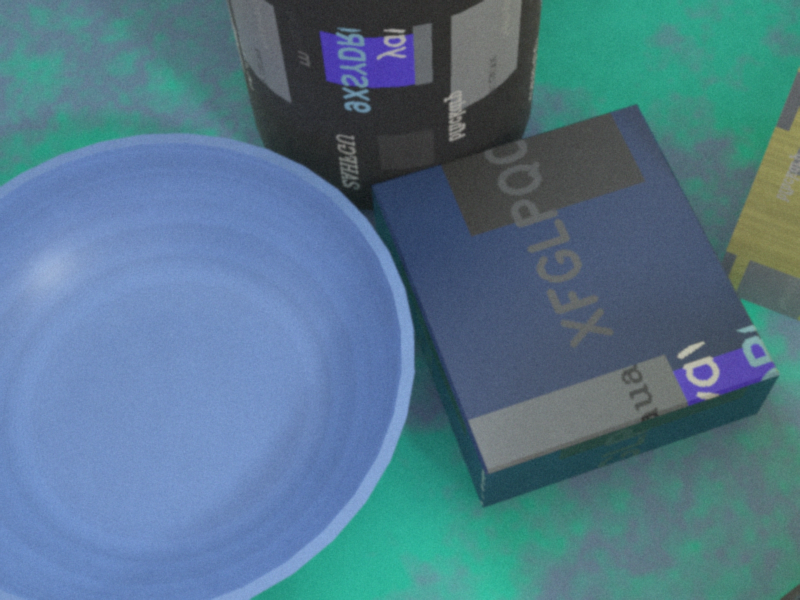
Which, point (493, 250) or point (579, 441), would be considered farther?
point (493, 250)

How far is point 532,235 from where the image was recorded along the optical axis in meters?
0.32

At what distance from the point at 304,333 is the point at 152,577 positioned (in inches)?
2.91

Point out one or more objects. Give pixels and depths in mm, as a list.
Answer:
- bowl [188,370]: 331 mm

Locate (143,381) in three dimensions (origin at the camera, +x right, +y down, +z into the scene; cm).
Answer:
(-6.7, 2.1, 33.0)

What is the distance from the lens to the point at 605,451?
308mm

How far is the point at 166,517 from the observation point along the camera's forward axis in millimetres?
313

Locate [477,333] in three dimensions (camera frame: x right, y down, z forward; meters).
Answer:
(0.019, 0.008, 0.308)

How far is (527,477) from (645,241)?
2.62 inches

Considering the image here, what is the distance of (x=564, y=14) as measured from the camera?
0.39 metres

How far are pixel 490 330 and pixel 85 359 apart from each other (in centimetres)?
10.8

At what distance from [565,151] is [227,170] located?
0.09 m

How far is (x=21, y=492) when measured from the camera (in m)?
0.31

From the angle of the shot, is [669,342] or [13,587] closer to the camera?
[13,587]

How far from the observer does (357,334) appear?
0.32m

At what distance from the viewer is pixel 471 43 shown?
0.29 meters

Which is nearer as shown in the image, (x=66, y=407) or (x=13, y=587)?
(x=13, y=587)

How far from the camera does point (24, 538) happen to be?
30.2cm
